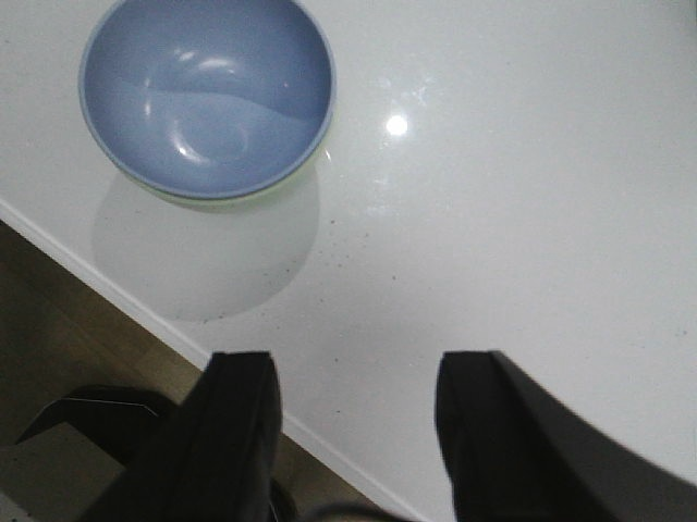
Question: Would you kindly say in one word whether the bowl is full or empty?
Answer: Empty

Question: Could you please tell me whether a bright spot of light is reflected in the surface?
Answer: Yes, a bright spot of light is reflected there.

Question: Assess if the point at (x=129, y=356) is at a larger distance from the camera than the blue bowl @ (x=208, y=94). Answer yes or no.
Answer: yes

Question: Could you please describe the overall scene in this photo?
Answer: A blue bowl sits on a glossy white surface, near its edge. Two dark gripper fingers reach in from the bottom of the view, and a brown floor with a dark object can be seen below the edge.

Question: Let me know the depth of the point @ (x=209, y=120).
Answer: 347 millimeters

